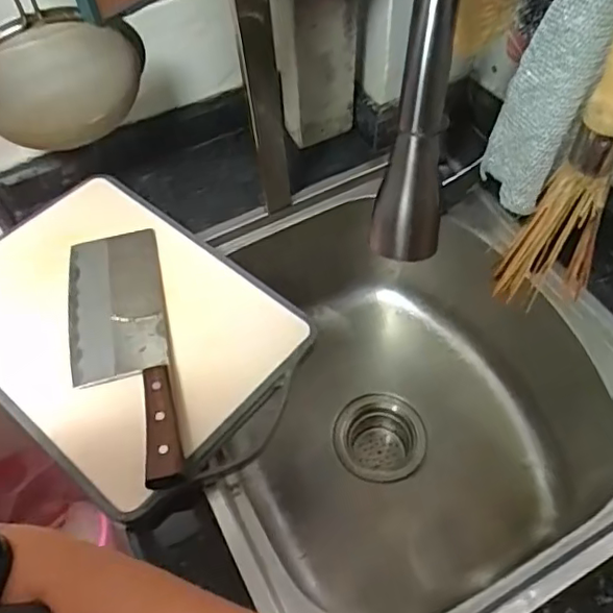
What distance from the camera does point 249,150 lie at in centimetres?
74.8

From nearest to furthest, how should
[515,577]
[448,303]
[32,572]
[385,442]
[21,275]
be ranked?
[32,572] → [515,577] → [21,275] → [385,442] → [448,303]

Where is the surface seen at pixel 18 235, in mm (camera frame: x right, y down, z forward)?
(-316, -79, 668)

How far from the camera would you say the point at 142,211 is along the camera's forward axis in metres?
0.652

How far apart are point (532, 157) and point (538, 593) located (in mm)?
312

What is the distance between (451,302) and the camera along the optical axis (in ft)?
2.940

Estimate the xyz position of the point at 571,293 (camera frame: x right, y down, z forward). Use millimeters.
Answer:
(205, -10, 471)

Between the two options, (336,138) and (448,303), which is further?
(448,303)

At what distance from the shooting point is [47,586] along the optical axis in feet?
0.999

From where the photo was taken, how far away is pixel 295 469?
0.779 m

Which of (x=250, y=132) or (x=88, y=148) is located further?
(x=250, y=132)

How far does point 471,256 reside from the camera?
843mm

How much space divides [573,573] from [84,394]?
2.015 feet

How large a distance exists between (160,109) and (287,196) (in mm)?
191

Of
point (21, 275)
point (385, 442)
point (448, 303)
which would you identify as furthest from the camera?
point (448, 303)

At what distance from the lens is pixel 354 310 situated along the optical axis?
0.818 meters

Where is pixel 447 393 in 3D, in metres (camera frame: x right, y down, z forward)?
(0.179, 0.110, 0.779)

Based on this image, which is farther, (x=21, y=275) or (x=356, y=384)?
(x=356, y=384)

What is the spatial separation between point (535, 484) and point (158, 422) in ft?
1.412

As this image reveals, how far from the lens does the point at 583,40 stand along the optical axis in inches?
12.69

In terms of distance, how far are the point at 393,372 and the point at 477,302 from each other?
0.191m

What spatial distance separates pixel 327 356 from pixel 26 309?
0.383 m

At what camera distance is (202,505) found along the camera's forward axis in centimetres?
50.1
